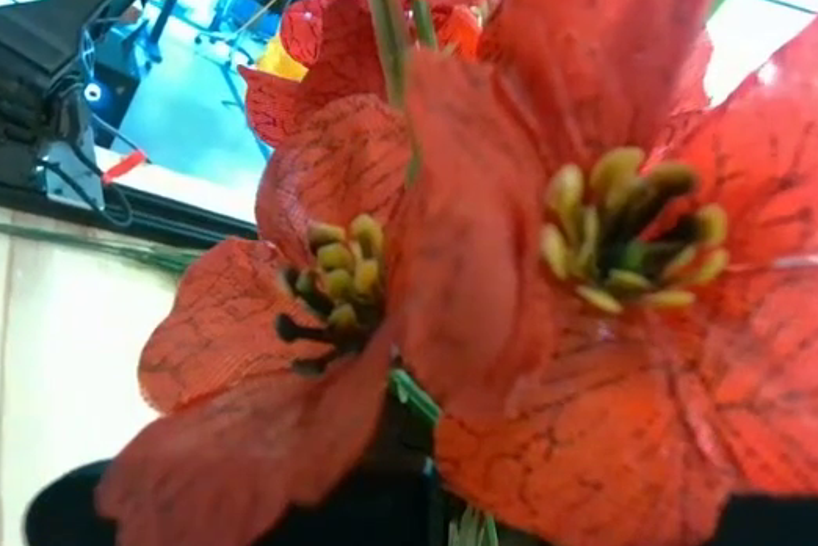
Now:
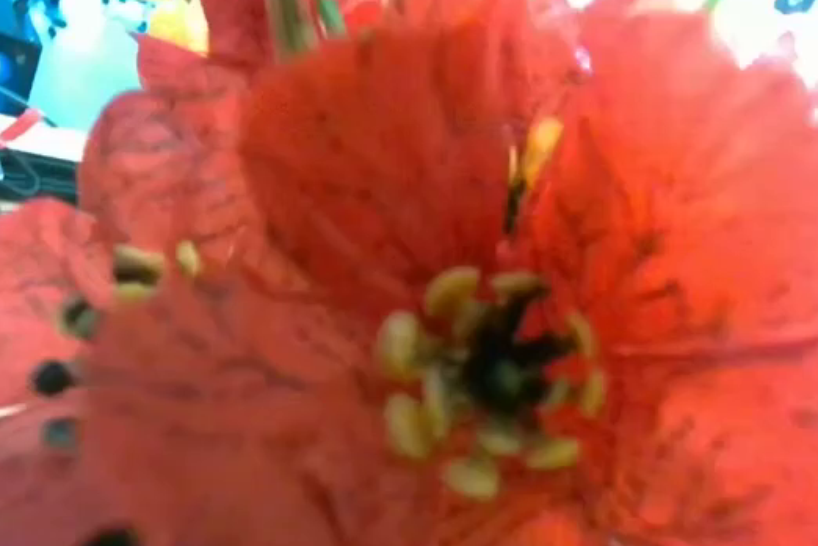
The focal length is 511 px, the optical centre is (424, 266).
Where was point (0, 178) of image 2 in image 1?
[102, 208]
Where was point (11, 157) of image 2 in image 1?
[113, 190]
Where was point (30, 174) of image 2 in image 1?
[126, 207]
